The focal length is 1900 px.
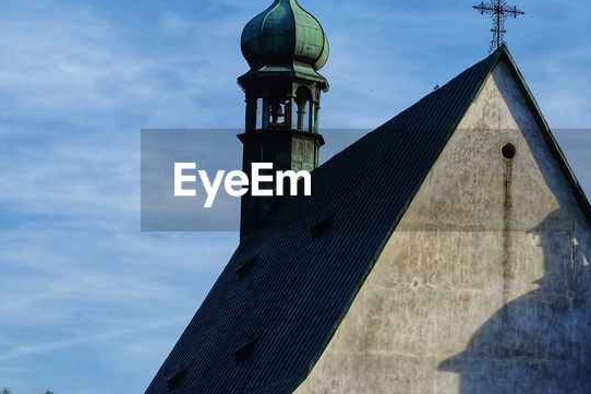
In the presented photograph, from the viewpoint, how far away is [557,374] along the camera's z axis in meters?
33.8

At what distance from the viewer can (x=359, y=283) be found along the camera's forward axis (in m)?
33.2

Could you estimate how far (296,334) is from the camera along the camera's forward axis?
1363 inches

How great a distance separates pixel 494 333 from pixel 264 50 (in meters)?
14.7

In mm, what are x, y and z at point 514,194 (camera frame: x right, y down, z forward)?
(3957, -39, 34245)

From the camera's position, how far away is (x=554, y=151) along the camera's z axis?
34.6m

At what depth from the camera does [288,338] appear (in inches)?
1376

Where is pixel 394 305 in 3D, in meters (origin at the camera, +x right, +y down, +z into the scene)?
(1.73, 1.90, 33.30)

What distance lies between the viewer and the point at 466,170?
3414cm

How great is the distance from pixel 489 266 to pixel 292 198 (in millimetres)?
11235

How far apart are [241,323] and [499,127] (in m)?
8.18

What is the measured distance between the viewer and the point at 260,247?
143 feet

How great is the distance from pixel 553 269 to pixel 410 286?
2782 millimetres

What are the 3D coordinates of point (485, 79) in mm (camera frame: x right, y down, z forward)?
(3450, -2135, 34303)

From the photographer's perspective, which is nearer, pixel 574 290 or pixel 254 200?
pixel 574 290

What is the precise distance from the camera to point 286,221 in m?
43.2

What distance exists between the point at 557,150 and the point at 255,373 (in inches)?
275

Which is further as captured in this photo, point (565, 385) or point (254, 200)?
point (254, 200)

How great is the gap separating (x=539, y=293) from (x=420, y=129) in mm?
4172

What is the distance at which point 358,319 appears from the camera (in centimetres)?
3303

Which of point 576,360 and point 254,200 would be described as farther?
point 254,200
